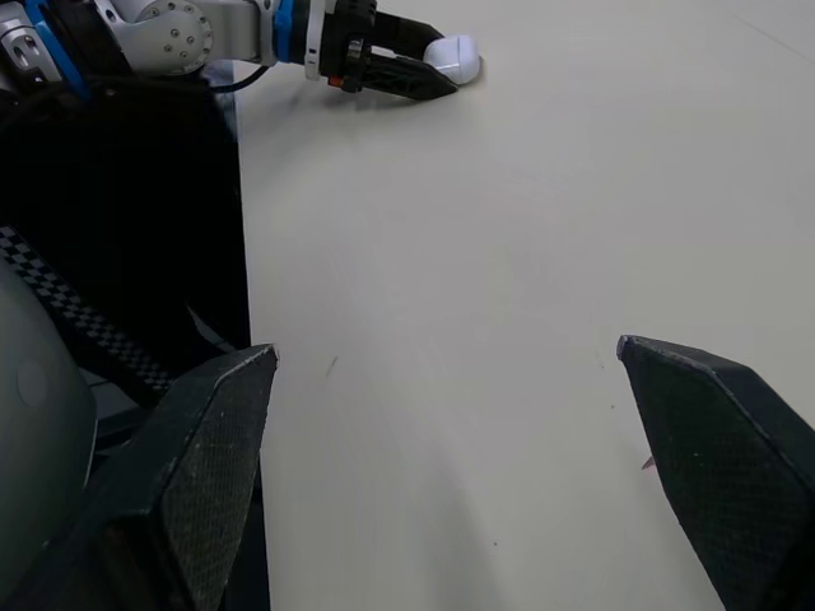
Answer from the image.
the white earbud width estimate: 4.4 cm
